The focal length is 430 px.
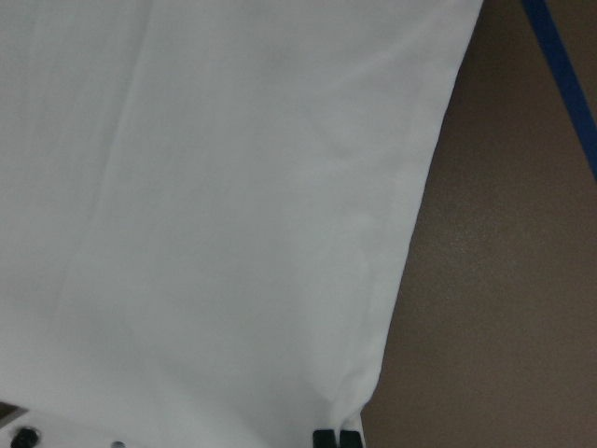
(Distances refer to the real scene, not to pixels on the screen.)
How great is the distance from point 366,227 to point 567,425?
0.177 m

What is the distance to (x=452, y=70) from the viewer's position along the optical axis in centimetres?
19.6

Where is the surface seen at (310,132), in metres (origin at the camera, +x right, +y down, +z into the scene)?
(0.005, -0.041, 0.195)

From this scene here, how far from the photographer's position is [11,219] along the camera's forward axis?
0.641ft

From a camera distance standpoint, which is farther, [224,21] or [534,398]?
[534,398]

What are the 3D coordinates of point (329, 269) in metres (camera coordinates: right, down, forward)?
(0.014, 0.022, 0.199)

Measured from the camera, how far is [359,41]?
0.621 feet

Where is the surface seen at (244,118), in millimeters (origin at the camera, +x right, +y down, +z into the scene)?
(-25, -47, 194)

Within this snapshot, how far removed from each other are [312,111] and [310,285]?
7.9cm

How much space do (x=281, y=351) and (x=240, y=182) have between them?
0.080 m

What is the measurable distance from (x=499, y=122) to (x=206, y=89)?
0.138m

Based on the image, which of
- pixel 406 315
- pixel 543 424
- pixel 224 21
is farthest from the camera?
pixel 543 424

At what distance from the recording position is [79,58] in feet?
0.599

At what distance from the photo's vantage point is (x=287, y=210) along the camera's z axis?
0.650 ft

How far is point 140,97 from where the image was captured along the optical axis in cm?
18.9

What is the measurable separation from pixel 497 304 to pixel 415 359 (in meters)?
0.052

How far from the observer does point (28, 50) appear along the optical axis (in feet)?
0.592

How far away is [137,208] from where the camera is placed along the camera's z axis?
20.1cm

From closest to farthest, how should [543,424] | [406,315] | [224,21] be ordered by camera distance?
1. [224,21]
2. [406,315]
3. [543,424]

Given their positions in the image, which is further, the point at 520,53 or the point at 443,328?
the point at 443,328

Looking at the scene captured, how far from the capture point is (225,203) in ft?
0.657

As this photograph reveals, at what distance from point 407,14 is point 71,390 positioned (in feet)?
0.752

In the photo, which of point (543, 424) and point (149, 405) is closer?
point (149, 405)
